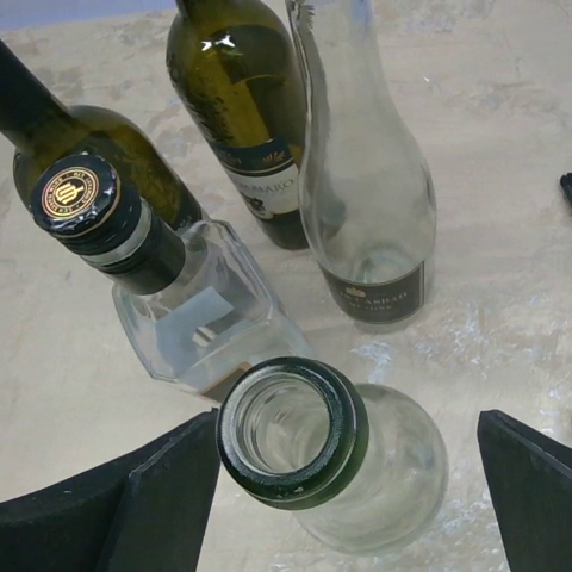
Operator: Determine whether the wine bottle @ (368, 203) is within 20cm of the end-effector fingertips.
[A] No
[B] Yes
Robot: [B]
Operator: At what distance from the camera does the label @ (385, 303) appear?
[A] 35.0cm
[B] 71.9cm
Robot: [A]
Operator: If you want to line up with the label @ (385, 303), is it a left or a right move?
[A] right
[B] left
Robot: [A]
